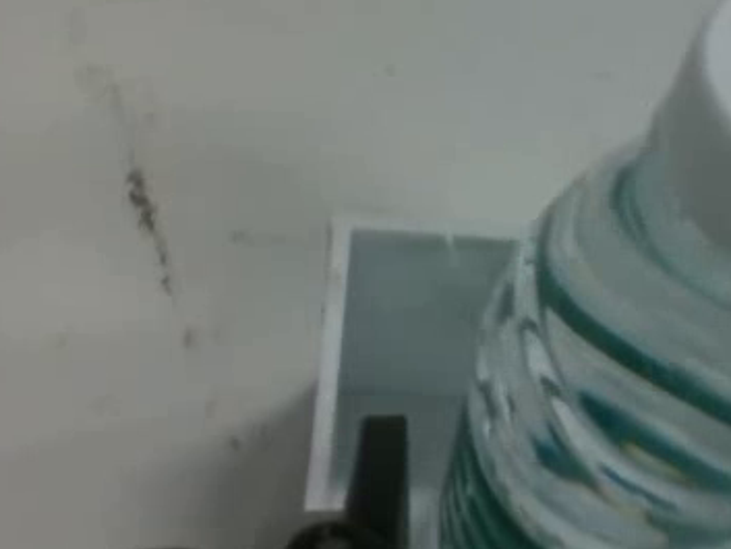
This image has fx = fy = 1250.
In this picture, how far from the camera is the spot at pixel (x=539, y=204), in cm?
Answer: Its depth is about 36.2 centimetres.
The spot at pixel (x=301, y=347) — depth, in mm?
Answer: Its depth is about 335 millimetres.
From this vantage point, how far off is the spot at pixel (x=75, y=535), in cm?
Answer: I'd say 30.8 centimetres.
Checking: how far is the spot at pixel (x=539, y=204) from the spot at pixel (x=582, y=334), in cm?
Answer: Looks like 18.5 centimetres.
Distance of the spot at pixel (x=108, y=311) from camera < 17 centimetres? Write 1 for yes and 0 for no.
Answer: 0
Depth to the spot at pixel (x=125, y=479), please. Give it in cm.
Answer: 31.5 centimetres from the camera.
